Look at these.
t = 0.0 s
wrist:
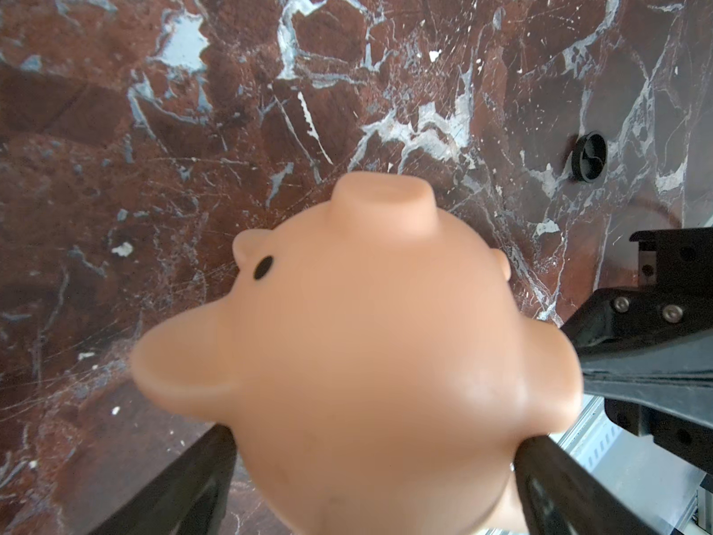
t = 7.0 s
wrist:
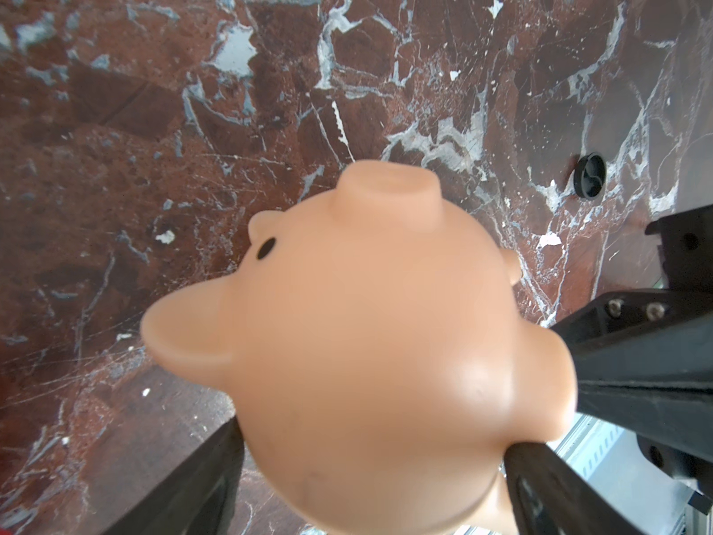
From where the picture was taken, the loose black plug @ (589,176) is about 23.8 cm away.
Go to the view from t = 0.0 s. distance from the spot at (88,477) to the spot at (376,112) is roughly 20.2 cm
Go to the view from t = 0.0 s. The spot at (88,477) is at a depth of 13.4 cm.
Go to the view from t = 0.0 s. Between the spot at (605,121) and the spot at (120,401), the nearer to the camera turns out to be the spot at (120,401).
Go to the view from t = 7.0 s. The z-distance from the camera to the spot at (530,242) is 22.7 cm.
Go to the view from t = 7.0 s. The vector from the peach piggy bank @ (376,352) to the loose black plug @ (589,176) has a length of 27.1 cm.
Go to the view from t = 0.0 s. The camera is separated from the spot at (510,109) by 18.8 cm.
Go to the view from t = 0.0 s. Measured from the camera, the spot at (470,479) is 7.3 cm away.
